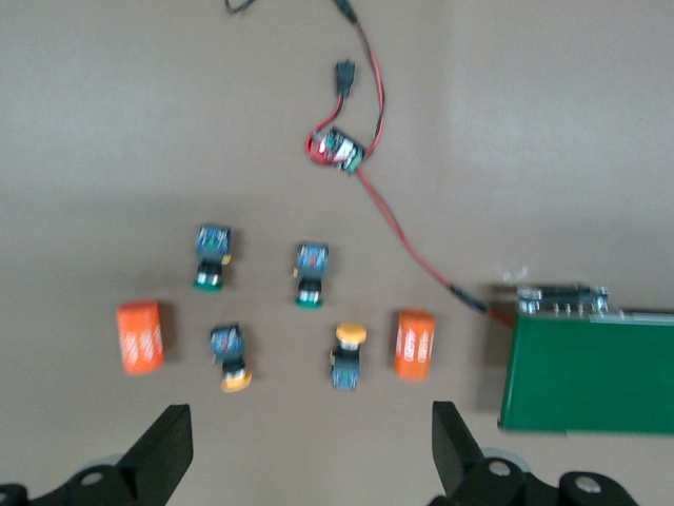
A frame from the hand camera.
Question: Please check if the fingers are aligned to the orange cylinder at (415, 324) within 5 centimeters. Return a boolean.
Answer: false

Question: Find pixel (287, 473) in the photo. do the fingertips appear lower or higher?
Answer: higher

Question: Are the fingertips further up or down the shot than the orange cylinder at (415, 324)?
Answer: down

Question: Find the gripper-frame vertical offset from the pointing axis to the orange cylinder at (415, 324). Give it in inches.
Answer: down by 1.9 inches

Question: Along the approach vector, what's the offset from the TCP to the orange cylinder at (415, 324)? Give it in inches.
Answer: ~12.9 inches

